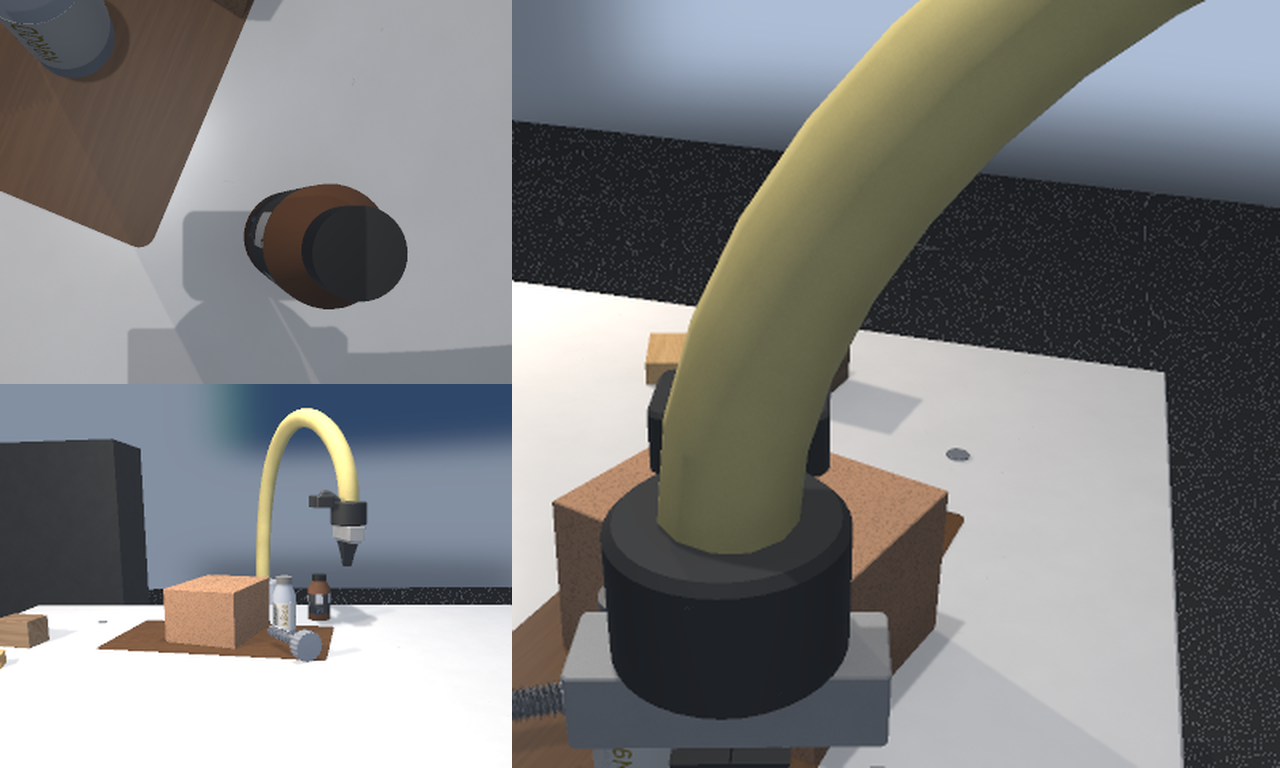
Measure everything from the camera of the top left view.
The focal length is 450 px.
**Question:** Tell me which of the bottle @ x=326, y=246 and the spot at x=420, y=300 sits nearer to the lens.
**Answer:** bottle @ x=326, y=246

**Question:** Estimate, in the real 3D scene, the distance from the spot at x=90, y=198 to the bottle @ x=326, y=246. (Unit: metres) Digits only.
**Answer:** 0.134

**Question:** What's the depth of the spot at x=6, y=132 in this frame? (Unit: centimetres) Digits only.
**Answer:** 21.8

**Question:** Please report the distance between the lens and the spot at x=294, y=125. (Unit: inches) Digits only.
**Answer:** 9.5

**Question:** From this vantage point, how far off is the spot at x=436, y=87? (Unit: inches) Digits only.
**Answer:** 10.1

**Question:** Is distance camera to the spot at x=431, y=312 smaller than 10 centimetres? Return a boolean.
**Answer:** False

